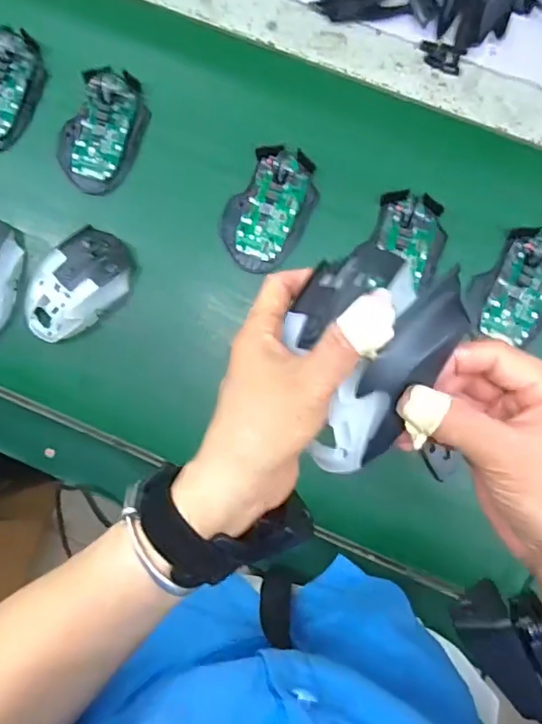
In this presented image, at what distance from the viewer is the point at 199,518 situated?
259 mm

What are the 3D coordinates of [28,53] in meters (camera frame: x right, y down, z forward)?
(-0.234, -0.298, 0.549)

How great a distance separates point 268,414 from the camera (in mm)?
255

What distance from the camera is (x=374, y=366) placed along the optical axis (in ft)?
0.862

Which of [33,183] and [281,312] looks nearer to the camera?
[281,312]

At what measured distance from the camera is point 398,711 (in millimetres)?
250

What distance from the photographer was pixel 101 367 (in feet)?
2.177

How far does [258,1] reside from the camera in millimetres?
537

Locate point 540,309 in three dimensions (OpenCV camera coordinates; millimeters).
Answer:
(242, -47, 500)

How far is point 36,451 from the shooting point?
53.5 centimetres

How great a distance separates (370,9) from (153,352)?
0.423 metres

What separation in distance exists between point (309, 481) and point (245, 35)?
0.435 meters

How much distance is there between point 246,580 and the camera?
0.429 metres

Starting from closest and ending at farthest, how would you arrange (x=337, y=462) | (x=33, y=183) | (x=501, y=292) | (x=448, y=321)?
(x=448, y=321), (x=337, y=462), (x=501, y=292), (x=33, y=183)

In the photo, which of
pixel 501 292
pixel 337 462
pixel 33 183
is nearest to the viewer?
pixel 337 462

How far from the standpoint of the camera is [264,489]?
0.268m

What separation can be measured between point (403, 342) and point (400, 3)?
1.378ft

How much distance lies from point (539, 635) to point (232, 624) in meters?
0.183

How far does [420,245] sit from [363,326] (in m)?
0.284

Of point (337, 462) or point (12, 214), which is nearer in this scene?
point (337, 462)

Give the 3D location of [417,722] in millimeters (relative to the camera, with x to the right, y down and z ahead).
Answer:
(64, 157, 244)

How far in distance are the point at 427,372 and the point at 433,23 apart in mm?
414

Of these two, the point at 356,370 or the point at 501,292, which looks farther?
the point at 501,292
